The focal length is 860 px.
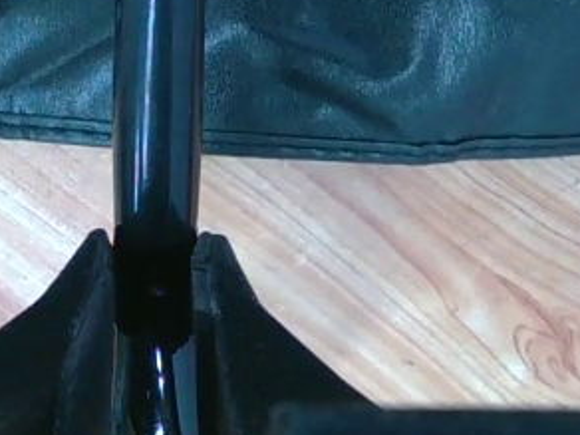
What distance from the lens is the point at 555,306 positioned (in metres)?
0.252

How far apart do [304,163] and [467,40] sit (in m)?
0.052

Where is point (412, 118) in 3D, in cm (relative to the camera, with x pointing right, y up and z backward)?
(2.9, 2.5, -21.2)

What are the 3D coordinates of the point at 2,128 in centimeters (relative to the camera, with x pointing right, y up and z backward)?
(-7.3, 2.3, -20.9)

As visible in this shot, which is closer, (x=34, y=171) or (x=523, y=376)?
(x=34, y=171)

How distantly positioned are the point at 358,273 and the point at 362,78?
5.9 cm

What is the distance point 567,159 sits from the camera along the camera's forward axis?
0.233 meters

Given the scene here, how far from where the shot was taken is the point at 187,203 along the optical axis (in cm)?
13.5

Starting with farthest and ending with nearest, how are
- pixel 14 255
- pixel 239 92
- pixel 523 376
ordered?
pixel 523 376 > pixel 14 255 > pixel 239 92

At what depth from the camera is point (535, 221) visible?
0.240 m

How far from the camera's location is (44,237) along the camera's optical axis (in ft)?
0.745

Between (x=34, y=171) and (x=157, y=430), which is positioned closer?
(x=157, y=430)

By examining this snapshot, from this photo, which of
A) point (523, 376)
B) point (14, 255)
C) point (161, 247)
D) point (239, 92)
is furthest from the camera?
point (523, 376)

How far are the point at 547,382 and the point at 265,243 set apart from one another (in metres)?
0.095

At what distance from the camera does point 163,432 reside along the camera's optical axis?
0.141 m

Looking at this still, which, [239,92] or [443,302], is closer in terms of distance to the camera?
[239,92]

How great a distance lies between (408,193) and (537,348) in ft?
0.207

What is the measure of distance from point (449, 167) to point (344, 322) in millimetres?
53

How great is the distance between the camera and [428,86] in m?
0.209

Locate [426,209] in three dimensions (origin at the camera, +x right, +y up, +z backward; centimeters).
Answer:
(3.6, 0.3, -23.6)

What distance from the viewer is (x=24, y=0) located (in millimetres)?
194

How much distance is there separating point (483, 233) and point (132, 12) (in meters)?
0.142

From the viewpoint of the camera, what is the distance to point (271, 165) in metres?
0.226
